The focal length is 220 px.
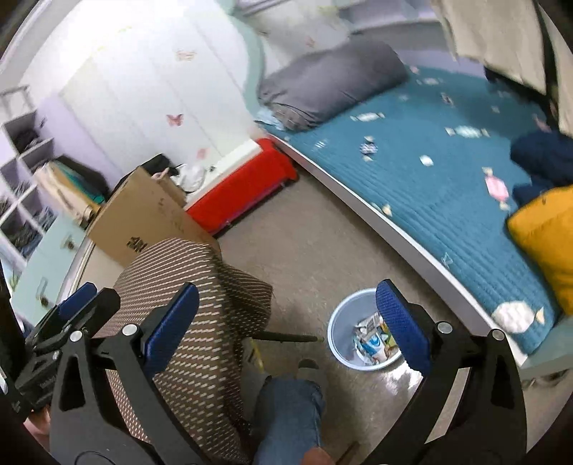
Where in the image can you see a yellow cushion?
(548, 235)

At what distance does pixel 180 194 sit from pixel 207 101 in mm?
723

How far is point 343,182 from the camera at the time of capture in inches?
29.45

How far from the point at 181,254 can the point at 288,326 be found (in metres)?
0.727

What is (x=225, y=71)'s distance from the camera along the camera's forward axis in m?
1.308

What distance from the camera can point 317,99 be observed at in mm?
1014

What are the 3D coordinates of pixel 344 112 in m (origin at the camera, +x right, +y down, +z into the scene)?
(0.312, -0.591, 1.081)

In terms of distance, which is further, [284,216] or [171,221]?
[284,216]

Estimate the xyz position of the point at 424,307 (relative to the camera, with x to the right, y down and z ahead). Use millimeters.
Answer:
(530, 336, 691)

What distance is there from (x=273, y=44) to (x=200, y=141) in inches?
37.97

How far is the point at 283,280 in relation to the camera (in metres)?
1.121

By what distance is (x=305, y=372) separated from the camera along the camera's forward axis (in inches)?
26.96

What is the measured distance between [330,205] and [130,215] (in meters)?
1.134

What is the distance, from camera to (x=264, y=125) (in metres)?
1.534

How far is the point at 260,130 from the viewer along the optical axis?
1.663m

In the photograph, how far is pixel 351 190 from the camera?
718 millimetres

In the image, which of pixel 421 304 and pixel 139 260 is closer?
pixel 139 260

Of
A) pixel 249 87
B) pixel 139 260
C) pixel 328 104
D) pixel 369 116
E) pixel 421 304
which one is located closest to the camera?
pixel 139 260
